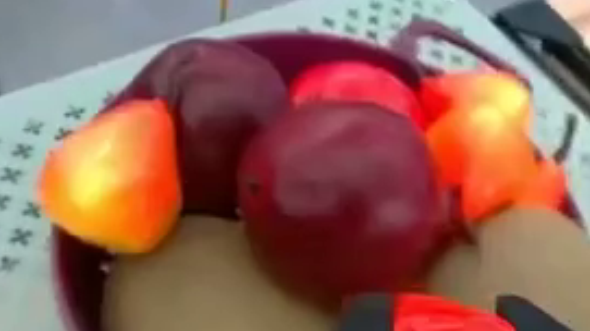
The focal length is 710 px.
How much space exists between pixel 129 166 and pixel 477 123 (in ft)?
0.296

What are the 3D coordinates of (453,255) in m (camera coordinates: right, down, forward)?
(0.038, 0.022, 0.165)

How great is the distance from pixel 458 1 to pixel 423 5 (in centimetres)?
2.3

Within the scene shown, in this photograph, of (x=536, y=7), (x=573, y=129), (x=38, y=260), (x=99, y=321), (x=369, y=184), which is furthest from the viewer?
(x=536, y=7)

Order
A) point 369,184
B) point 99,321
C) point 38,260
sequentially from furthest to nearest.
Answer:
point 38,260 → point 99,321 → point 369,184

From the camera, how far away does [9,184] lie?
25.6 cm

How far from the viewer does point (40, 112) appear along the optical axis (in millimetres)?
277

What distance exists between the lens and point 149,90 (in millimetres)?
183

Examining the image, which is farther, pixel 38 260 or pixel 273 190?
pixel 38 260

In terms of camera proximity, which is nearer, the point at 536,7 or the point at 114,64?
the point at 114,64

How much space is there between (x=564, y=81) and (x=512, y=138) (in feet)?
1.423

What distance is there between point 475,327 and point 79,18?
173.3 cm

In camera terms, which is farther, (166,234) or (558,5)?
(558,5)

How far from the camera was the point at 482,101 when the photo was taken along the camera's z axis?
7.89 inches

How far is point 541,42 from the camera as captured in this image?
1.967 ft

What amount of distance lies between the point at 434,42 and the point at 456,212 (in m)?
0.097

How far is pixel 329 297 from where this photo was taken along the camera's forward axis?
15.7cm

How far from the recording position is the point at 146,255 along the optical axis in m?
0.171

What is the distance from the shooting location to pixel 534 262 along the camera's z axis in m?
0.158

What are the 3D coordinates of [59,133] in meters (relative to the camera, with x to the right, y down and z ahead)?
(-0.085, -0.011, 0.272)

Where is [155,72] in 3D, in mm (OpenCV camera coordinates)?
(-34, -23, 185)

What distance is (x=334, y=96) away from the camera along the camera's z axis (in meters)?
0.207
